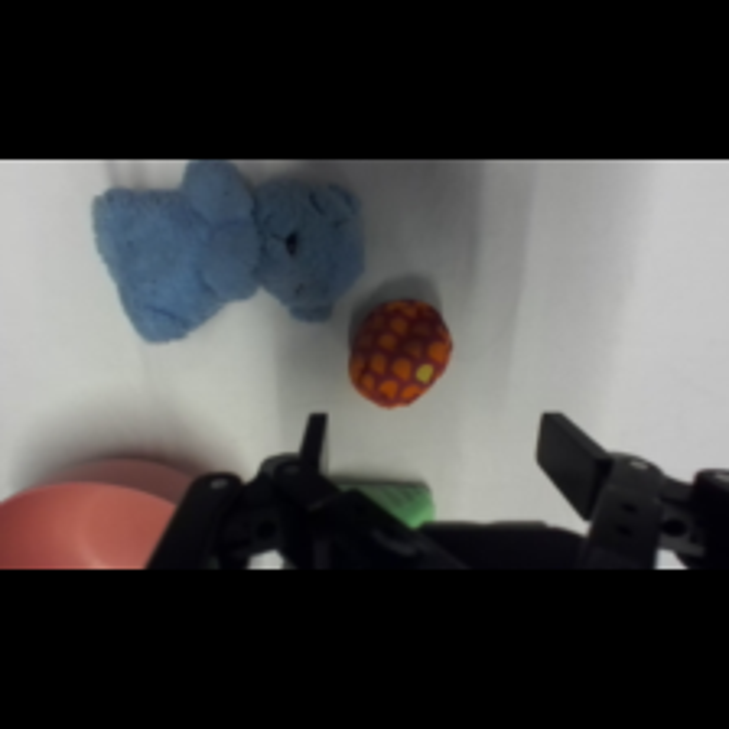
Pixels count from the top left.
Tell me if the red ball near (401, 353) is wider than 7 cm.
No
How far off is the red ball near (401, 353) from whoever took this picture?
9 in
